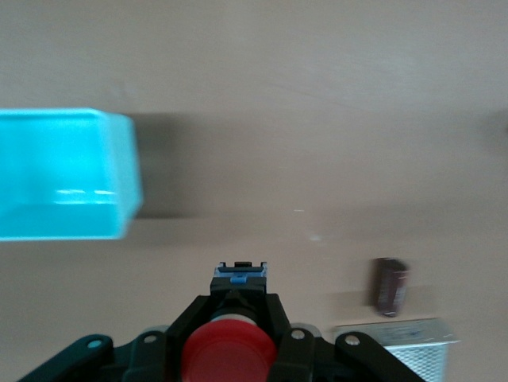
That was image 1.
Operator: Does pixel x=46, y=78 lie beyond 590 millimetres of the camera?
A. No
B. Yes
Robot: A. No
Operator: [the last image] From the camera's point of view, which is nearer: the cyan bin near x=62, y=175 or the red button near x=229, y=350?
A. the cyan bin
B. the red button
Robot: B. the red button
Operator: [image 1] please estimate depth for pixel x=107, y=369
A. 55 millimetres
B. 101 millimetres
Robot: B. 101 millimetres
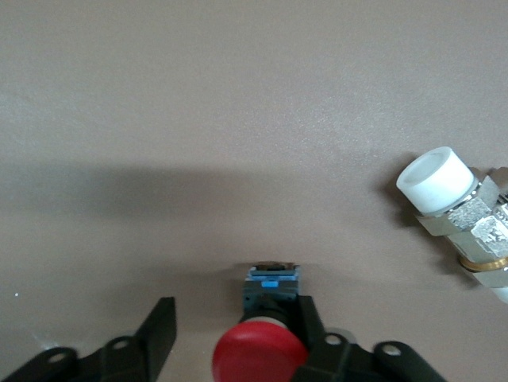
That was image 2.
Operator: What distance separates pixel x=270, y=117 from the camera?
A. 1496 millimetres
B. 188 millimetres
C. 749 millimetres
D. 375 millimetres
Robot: B. 188 millimetres
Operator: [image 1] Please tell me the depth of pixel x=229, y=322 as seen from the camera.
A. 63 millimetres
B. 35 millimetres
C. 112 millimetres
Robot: C. 112 millimetres
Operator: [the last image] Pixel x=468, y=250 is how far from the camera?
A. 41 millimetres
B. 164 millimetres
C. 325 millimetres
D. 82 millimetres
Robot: B. 164 millimetres
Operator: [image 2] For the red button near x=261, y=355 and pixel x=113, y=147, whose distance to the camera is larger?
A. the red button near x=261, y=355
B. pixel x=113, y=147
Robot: B. pixel x=113, y=147
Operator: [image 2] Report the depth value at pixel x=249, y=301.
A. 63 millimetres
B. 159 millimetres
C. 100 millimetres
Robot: B. 159 millimetres
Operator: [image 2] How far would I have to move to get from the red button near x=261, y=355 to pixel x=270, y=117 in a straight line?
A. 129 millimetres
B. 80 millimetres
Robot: A. 129 millimetres
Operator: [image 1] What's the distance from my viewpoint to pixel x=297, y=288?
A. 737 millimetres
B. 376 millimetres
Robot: B. 376 millimetres
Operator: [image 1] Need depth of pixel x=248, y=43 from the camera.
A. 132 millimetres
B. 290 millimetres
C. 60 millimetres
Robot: B. 290 millimetres
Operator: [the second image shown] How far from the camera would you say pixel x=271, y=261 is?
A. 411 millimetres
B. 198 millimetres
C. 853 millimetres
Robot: B. 198 millimetres
